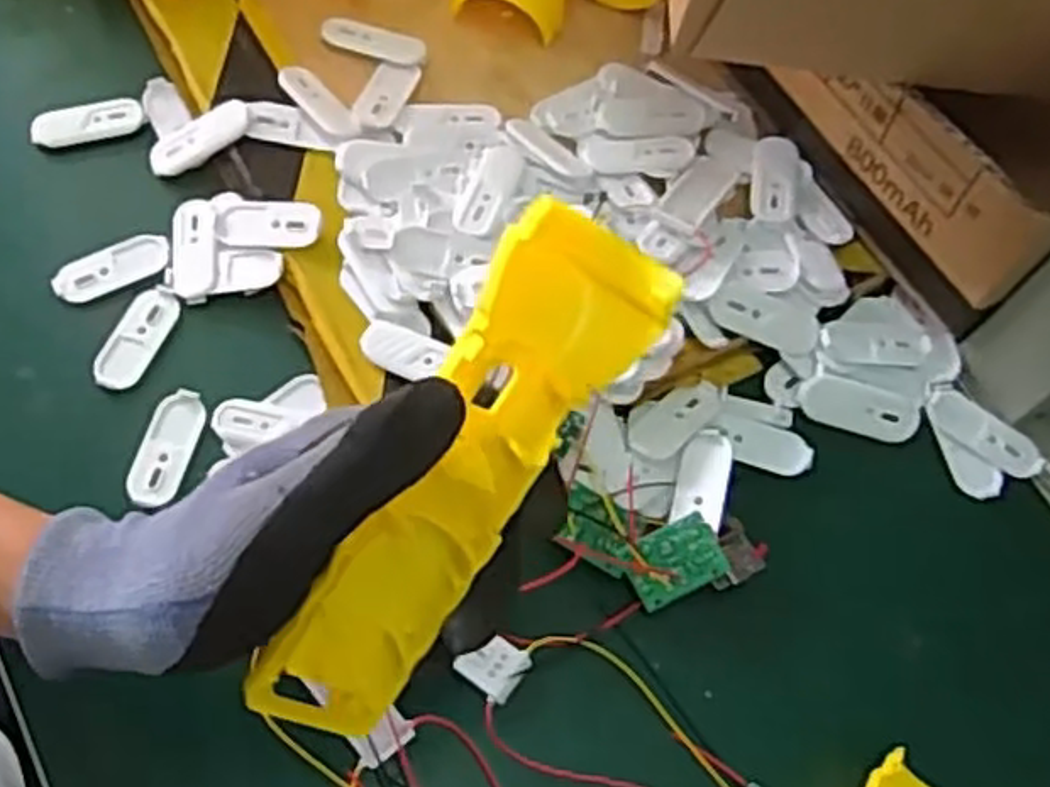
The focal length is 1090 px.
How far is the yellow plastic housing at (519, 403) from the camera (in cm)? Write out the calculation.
Edge pixels: (617, 235), (296, 727)
Physical size ≈ 15.9 cm
Size in pixels = √((617 - 296)² + (727 - 235)²) = 587 px
Distance = focal length · physical size / size in pixels = 1090 · 15.9 / 587 = 29.5 cm
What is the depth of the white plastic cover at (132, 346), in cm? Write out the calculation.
Edge pixels: (168, 289), (103, 389)
Physical size ≈ 5.0 cm
Size in pixels = √((168 - 103)² + (389 - 289)²) = 119 px
Distance = focal length · physical size / size in pixels = 1090 · 5.0 / 119 = 45.8 cm
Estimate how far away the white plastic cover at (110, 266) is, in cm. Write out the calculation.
Edge pixels: (53, 293), (169, 251)
Physical size ≈ 5.3 cm
Size in pixels = √((169 - 53)² + (293 - 251)²) = 123 px
Distance = focal length · physical size / size in pixels = 1090 · 5.3 / 123 = 47.0 cm
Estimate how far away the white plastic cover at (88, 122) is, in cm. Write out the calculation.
Edge pixels: (29, 135), (145, 114)
Physical size ≈ 5.4 cm
Size in pixels = √((145 - 29)² + (135 - 114)²) = 118 px
Distance = focal length · physical size / size in pixels = 1090 · 5.4 / 118 = 49.9 cm
